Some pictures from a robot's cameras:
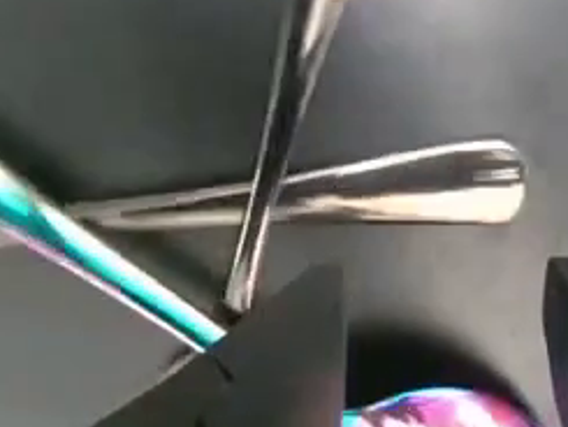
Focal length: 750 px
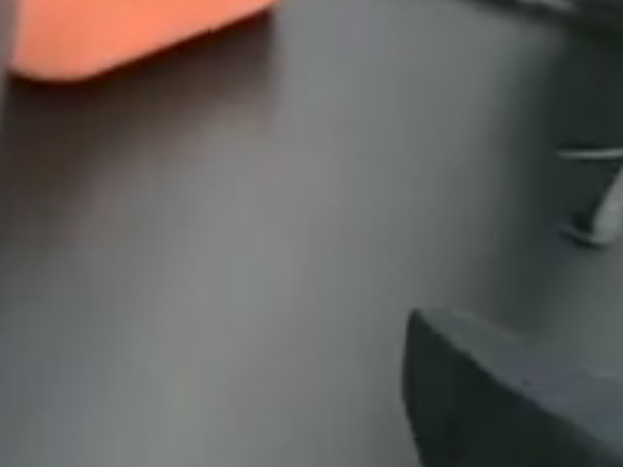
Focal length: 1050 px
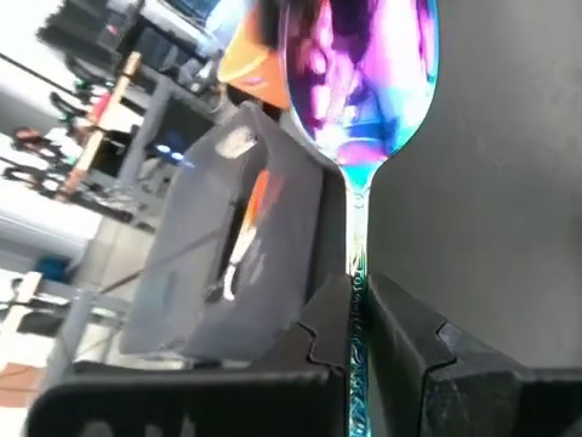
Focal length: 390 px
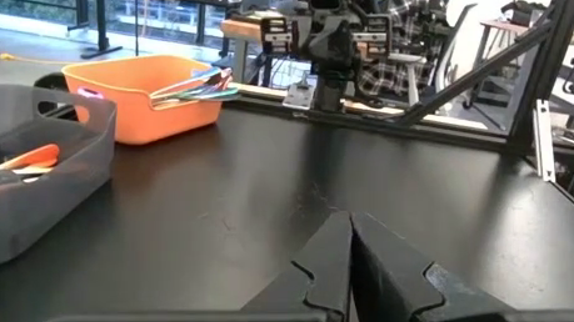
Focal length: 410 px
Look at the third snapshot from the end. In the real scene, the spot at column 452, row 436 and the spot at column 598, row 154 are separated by 424 millimetres, point to point.
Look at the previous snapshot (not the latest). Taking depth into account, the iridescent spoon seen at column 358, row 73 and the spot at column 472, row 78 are 180 millimetres apart.
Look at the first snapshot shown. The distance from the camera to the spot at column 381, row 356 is 154 millimetres.
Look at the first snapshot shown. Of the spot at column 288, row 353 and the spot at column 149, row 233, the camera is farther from the spot at column 149, row 233.
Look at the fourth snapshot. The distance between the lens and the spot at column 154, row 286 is 317 millimetres.
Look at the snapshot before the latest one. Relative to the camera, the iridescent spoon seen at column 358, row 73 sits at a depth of 104 millimetres.
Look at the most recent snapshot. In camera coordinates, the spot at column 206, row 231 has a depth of 389 millimetres.
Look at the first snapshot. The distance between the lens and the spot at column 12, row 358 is 151 millimetres.
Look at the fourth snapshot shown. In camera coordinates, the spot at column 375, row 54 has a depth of 555 millimetres.
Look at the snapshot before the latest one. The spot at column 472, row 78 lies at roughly 246 millimetres from the camera.
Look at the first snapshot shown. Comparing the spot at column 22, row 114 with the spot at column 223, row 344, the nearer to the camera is the spot at column 223, row 344.
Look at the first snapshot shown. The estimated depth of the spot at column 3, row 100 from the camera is 135 millimetres.
